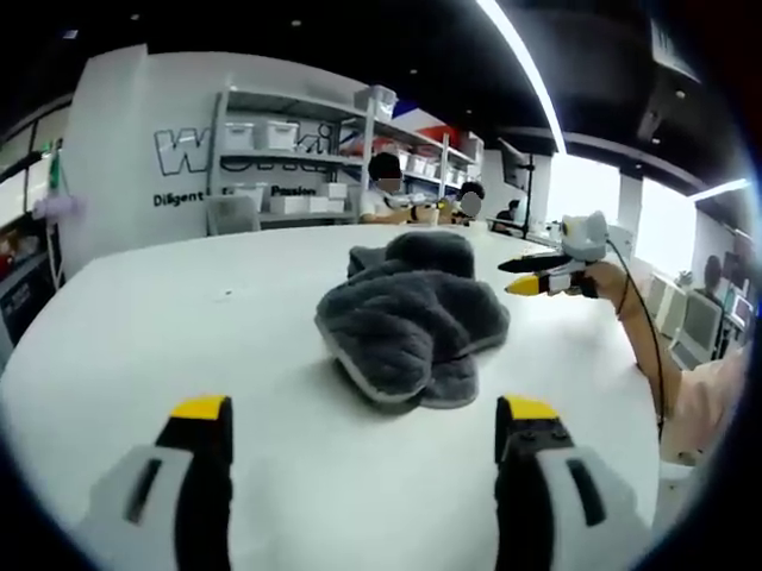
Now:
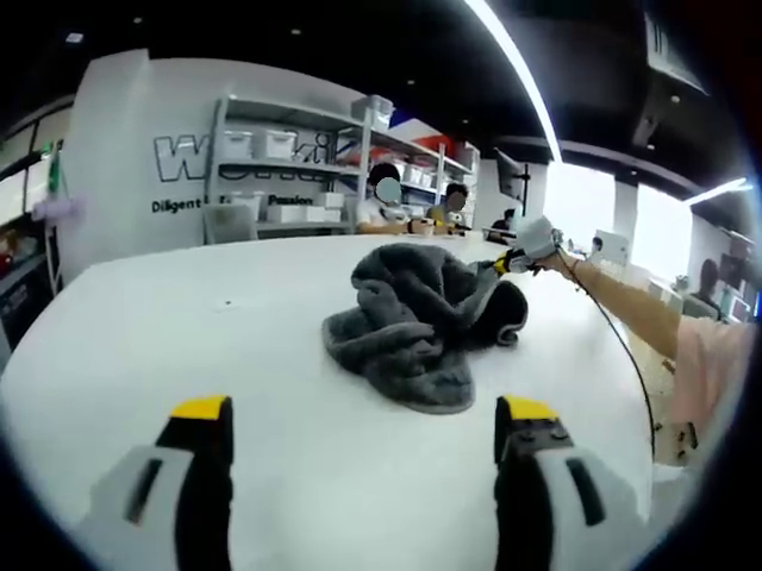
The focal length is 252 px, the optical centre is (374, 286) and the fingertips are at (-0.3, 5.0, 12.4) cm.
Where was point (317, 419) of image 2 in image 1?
[314, 414]
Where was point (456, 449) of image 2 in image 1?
[457, 445]
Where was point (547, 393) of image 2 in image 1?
[549, 390]
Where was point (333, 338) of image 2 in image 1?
[331, 329]
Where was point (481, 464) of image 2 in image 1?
[482, 462]
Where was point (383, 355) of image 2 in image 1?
[382, 346]
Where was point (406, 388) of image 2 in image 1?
[406, 381]
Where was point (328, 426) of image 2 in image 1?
[324, 421]
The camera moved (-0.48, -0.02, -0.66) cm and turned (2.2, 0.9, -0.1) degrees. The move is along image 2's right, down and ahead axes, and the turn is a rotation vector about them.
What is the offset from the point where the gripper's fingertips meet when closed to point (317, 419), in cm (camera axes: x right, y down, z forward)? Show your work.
Same point in image 1: (314, 414)
Lens distortion: too large to triangulate
Estimated depth ≈ 18.3 cm
Right of the camera ≈ -4.7 cm
Down from the camera ≈ 11.0 cm
Offset = (right, down, depth) - fingertips = (-4.7, 11.0, 18.3) - (-0.3, 5.0, 12.4) = (-4.4, 6.0, 5.9) cm
Is that point where the fingertips would close? no
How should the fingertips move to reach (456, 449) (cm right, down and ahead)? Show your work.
Same point in image 1: (457, 445)
Lens distortion: too large to triangulate
Estimated depth ≈ 16.0 cm
Right of the camera ≈ 6.5 cm
Down from the camera ≈ 12.9 cm
Offset = (right, down, depth) - fingertips = (6.5, 12.9, 16.0) - (-0.3, 5.0, 12.4) = (6.8, 7.9, 3.6) cm
Is that point where the fingertips would close? no
